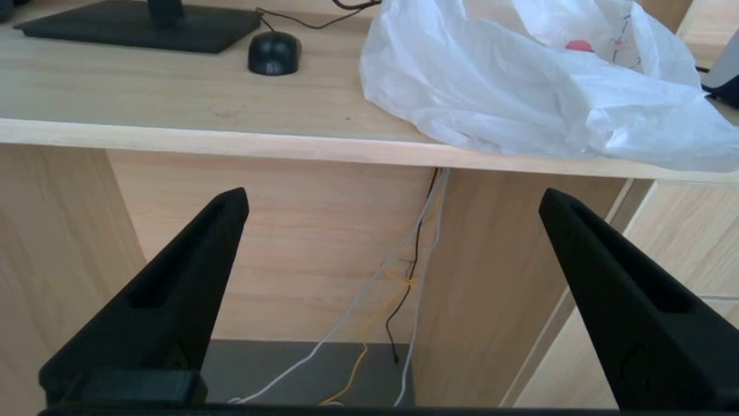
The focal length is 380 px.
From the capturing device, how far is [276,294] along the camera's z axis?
1.02 m

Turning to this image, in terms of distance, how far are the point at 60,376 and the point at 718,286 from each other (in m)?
0.49

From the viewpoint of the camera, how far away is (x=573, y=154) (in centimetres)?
26.4

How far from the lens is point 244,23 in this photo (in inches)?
19.58

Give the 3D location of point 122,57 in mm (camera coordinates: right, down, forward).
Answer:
(-245, -158, 381)

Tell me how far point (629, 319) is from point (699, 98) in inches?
6.59

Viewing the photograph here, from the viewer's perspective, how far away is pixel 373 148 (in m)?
0.27

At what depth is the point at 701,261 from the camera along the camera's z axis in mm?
341

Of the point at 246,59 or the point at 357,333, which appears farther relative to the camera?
the point at 357,333

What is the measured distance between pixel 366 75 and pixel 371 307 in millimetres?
813

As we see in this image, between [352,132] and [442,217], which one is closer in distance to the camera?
[352,132]

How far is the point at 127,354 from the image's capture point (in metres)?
0.07

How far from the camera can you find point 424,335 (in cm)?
95.7

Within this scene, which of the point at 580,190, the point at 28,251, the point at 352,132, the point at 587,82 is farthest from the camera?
the point at 28,251

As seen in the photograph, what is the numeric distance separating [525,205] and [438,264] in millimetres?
395

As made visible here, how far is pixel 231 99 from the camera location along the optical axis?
0.31 metres

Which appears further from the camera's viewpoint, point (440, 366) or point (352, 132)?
point (440, 366)

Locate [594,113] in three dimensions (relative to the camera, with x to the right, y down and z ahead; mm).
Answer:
(111, -48, 182)

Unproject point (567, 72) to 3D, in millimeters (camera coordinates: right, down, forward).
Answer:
(103, -72, 191)

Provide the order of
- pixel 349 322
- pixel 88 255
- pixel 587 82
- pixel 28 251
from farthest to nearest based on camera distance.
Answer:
pixel 349 322 → pixel 88 255 → pixel 28 251 → pixel 587 82

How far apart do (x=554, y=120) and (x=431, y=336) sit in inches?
29.66

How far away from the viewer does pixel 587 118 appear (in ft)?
0.60

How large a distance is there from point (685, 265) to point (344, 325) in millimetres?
865
